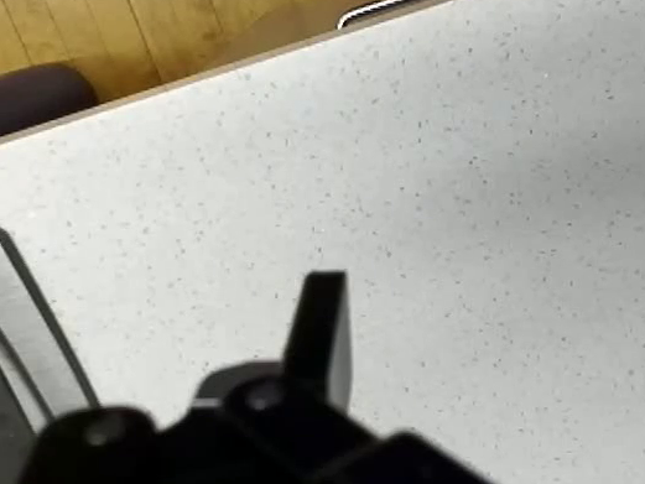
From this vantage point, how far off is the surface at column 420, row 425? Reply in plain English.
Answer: Maybe 58 cm.
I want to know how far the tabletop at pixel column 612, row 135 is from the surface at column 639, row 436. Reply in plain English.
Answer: Around 20 cm.
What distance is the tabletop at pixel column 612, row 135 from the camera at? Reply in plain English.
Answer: Looks like 50 cm.
